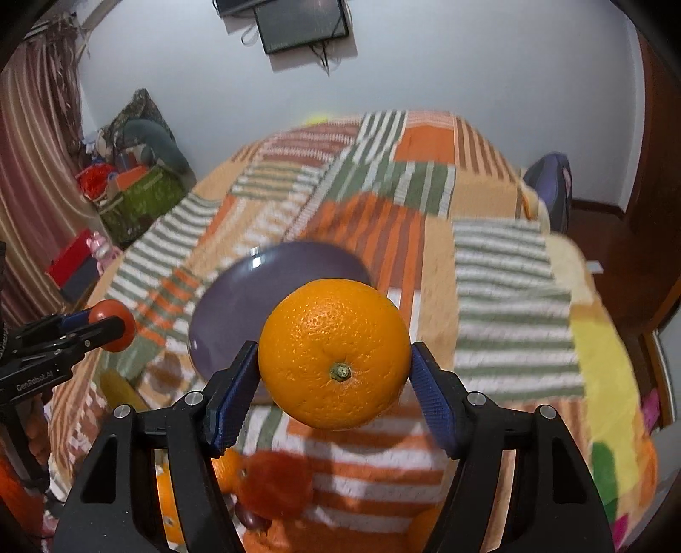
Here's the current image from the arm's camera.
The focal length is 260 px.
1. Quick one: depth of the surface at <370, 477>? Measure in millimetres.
132
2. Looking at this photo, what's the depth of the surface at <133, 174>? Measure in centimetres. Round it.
107
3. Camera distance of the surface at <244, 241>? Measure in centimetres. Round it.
33
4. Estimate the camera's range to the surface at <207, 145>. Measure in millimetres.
1272
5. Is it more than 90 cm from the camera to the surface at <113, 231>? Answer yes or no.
yes
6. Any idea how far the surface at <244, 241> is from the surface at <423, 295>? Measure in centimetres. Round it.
23
